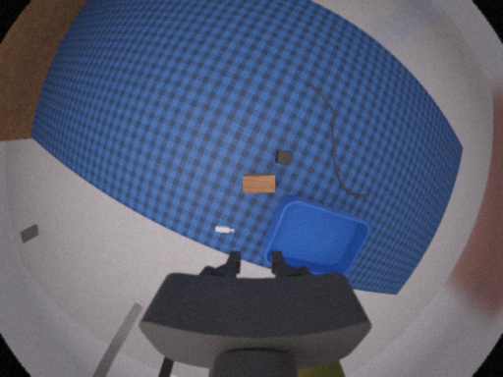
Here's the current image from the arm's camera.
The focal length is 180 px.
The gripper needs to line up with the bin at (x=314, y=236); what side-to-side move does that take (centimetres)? Right by 15.5 cm.
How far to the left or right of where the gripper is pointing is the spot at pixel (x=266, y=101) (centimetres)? Right by 2.4 cm.
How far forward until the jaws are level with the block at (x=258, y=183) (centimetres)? 22.5 cm.
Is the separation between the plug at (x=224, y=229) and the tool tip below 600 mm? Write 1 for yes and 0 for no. 1
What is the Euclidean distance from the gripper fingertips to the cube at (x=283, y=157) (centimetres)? 25.8 cm.
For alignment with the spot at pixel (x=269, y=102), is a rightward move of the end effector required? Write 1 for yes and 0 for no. 1
